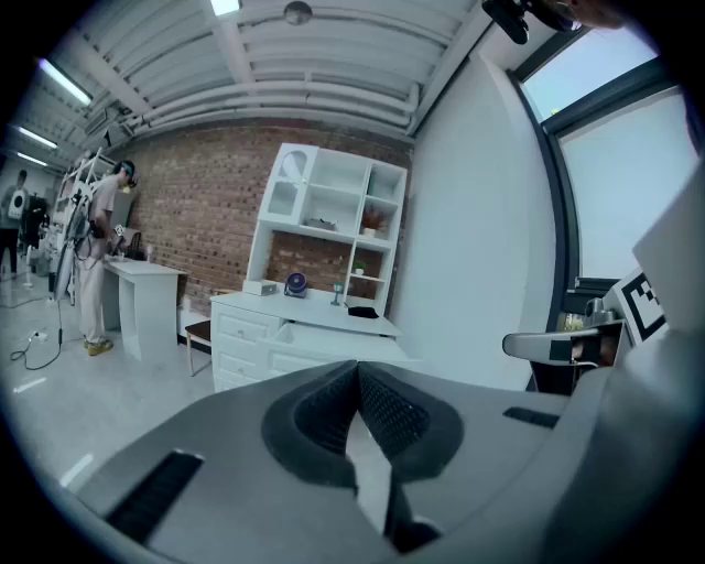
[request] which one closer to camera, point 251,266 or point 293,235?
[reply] I'd say point 251,266.
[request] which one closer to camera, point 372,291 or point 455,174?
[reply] I'd say point 455,174.
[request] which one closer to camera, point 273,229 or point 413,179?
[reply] I'd say point 273,229.
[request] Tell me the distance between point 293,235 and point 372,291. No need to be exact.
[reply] That's roughly 0.9 m.
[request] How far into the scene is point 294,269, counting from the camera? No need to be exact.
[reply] I'd estimate 1.4 m.
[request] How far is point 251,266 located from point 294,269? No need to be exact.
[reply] Around 0.4 m.
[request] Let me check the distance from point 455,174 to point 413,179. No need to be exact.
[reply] The distance is about 0.7 m.
